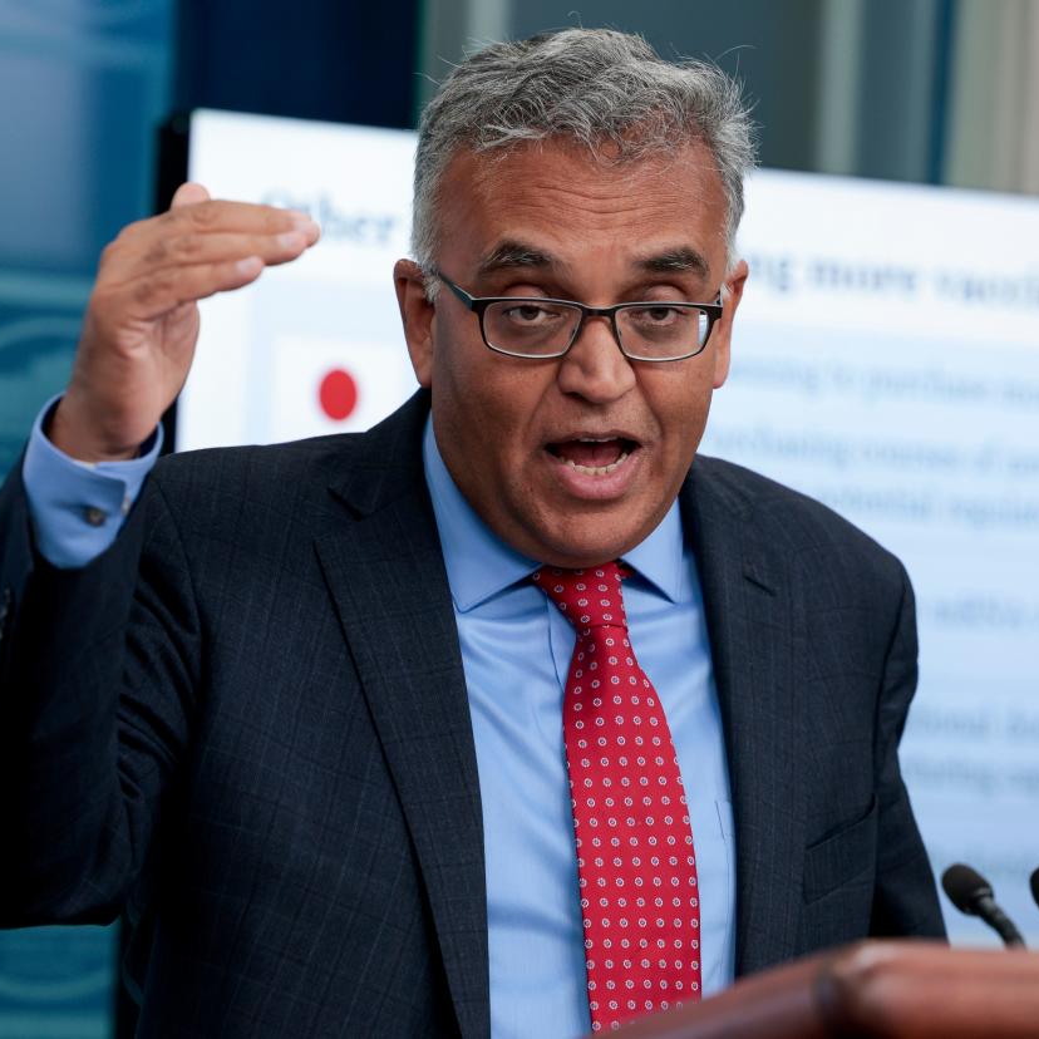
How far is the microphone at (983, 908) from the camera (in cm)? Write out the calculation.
Opposite edges: (950, 865), (1023, 949)
True size across the view ≈ 5.8 cm
Size in the image = √((1023 − 950)² + (949 − 865)²) = 111 px
Focal length ≈ 8220 px
Distance from the camera = focal length × true size ÷ size in the image = 8220 × 5.8 ÷ 111 = 429.5 cm
